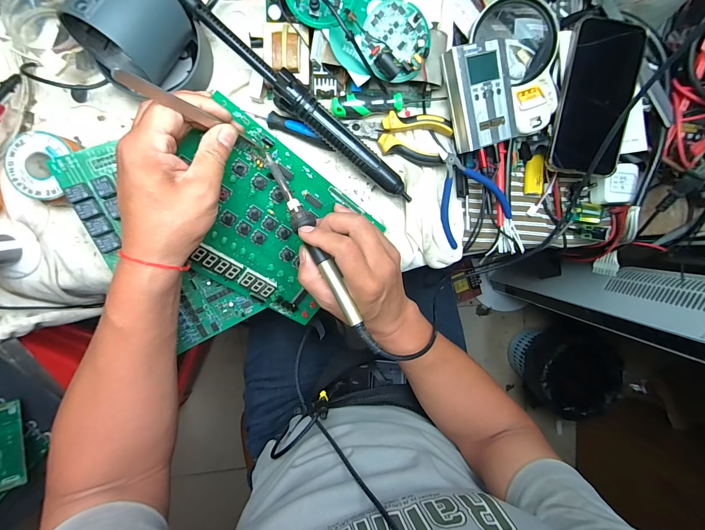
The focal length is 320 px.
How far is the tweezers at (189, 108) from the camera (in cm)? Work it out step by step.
Edge pixels: (113, 72), (265, 152)
Actual size across the line of sight ≈ 13.6 cm
Size in pixels = √((265 − 113)² + (152 − 72)²) = 172 px
Depth = focal length × actual size ÷ size in pixels = 320 × 13.6 ÷ 172 = 25.3 cm
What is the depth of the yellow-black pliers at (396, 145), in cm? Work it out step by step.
Edge pixels: (347, 124), (453, 136)
Actual size across the line of sight ≈ 12.2 cm
Size in pixels = √((453 − 347)² + (136 − 124)²) = 107 px
Depth = focal length × actual size ÷ size in pixels = 320 × 12.2 ÷ 107 = 36.5 cm
